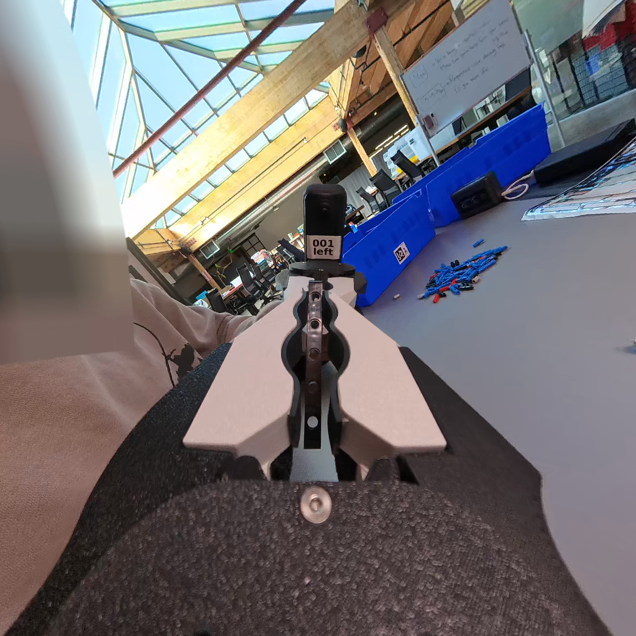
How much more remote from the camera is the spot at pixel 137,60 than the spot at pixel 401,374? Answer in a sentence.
Depth difference is 462.9 centimeters.

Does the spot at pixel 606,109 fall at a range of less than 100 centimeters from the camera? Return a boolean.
False

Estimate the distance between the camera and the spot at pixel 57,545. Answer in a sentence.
It's roughly 17.5 centimeters from the lens.

